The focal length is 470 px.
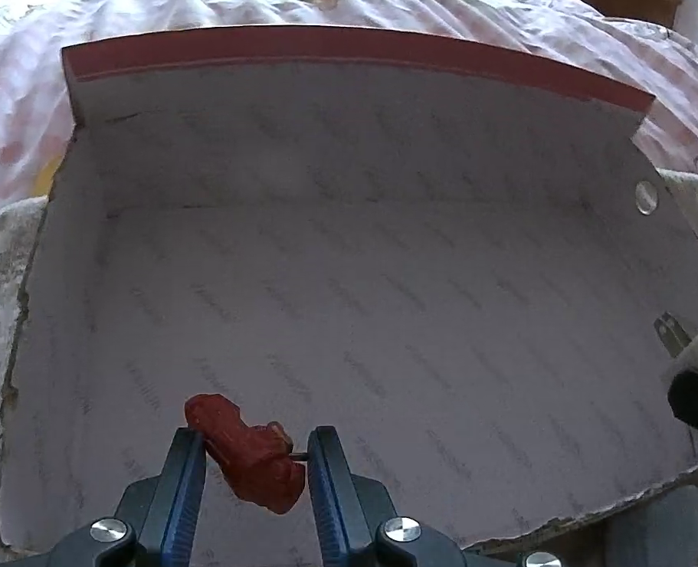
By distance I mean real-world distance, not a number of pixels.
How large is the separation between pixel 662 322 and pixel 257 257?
0.211 metres

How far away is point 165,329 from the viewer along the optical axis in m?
0.172

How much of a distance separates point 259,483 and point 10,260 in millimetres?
170

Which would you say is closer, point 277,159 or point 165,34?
point 165,34

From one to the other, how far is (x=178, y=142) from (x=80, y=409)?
0.113 m

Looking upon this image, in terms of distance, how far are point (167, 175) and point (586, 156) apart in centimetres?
21.3

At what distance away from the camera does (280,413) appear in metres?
0.158

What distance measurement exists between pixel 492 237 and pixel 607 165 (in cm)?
8.7

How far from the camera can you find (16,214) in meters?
0.199

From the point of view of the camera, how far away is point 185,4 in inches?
14.55

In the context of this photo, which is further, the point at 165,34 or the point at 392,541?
the point at 165,34

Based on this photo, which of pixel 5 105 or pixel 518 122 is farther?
pixel 5 105

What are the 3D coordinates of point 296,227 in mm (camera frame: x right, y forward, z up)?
(-24, 216, 26)

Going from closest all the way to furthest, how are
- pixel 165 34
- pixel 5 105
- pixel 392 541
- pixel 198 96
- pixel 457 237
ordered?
pixel 392 541, pixel 165 34, pixel 198 96, pixel 457 237, pixel 5 105

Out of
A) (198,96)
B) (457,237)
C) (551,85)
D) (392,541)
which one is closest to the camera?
(392,541)

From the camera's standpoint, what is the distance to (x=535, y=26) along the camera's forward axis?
0.479 meters

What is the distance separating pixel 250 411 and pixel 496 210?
16.9 cm

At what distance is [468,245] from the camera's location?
22.6cm

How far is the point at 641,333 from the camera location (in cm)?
21.2

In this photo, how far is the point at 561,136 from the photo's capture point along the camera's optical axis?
0.706 feet

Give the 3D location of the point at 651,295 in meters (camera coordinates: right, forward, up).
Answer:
(0.167, 0.220, -0.003)

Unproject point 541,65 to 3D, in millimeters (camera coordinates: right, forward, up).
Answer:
(89, 182, 96)

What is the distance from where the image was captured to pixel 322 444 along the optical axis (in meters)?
0.109
